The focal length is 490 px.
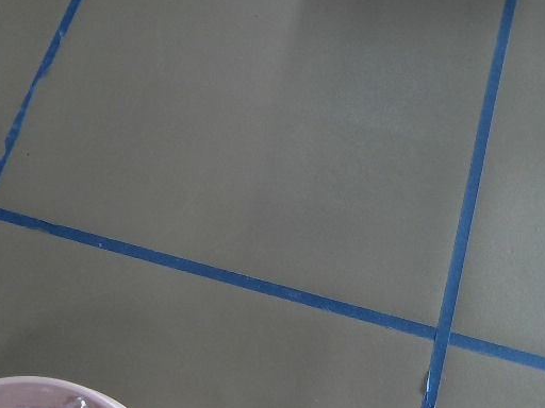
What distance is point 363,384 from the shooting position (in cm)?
37.3

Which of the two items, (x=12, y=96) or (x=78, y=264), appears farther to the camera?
(x=12, y=96)

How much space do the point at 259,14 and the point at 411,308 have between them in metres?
0.301

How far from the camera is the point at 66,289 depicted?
410mm

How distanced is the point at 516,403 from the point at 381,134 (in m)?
0.240

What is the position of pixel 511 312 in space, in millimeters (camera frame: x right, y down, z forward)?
(189, 86, 379)

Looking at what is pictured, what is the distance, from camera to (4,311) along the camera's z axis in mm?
408

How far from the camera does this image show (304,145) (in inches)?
16.92

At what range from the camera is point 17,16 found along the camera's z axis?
0.487 metres

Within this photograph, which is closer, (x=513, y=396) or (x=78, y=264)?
(x=513, y=396)

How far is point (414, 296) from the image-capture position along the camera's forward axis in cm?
38.8

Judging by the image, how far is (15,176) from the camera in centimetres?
44.0

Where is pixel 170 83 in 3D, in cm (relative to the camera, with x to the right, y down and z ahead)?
(-9.2, -11.0, 45.5)

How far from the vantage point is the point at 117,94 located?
1.496 feet

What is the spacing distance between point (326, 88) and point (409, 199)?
0.408ft

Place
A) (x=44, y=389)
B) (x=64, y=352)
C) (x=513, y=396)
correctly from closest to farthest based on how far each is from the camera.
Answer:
1. (x=44, y=389)
2. (x=513, y=396)
3. (x=64, y=352)

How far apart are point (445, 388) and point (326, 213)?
16.6 centimetres

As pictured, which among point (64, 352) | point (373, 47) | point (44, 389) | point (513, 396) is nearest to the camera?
point (44, 389)

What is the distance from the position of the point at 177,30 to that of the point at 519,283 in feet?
1.233

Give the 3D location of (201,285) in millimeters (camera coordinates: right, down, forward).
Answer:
(-58, 66, 403)

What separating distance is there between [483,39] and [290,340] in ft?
1.052

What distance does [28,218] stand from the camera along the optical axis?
42.9cm

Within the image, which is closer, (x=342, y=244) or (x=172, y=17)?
(x=342, y=244)
